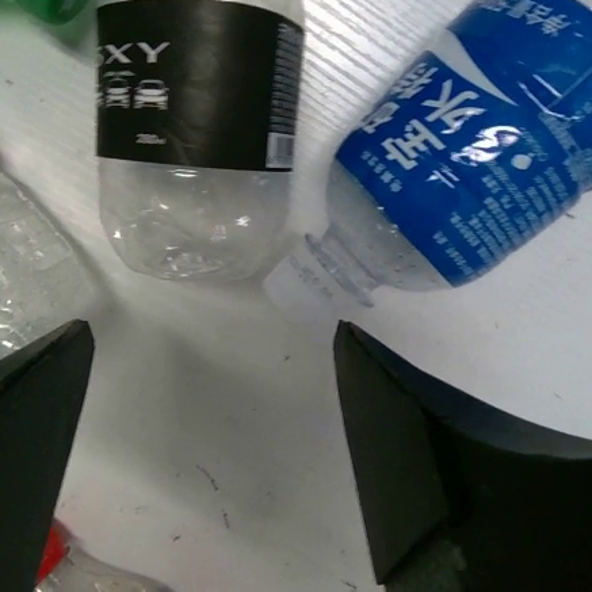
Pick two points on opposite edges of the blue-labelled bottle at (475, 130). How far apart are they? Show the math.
Actual size ≈ 6.1 cm
Endpoints: (416, 57), (550, 223)
Apparent size = sqrt((550 - 416)^2 + (223 - 57)^2) = 213 px
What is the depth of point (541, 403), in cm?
21.5
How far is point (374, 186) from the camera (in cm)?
14.8
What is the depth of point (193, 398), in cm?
22.8
